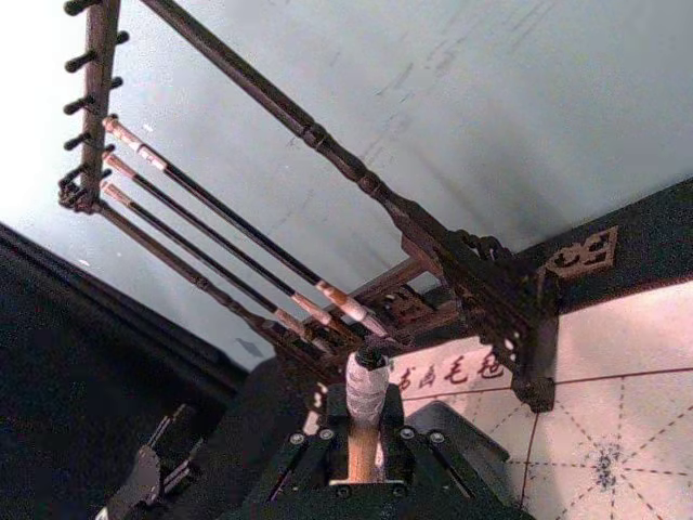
what is distance of the surface at [161, 345] to the camera
(in centimetres) Answer: 100.3
How much distance separates the camera from the surface at [454, 81]? (in centimetres) Answer: 29.7
What's the camera's distance to the surface at [252, 345]? (in centimetres) Answer: 91.7
What's the depth to the surface at [181, 333]? (in centimetres) Answer: 102.0
i need the depth for the surface at [304, 180]
(in centimetres) Answer: 44.3
camera to the surface at [278, 488] distance pls
(in centimetres) Answer: 12.7
What's the spatial distance between the surface at [454, 81] and the surface at [304, 180]? (in centimetres) Answer: 19.2
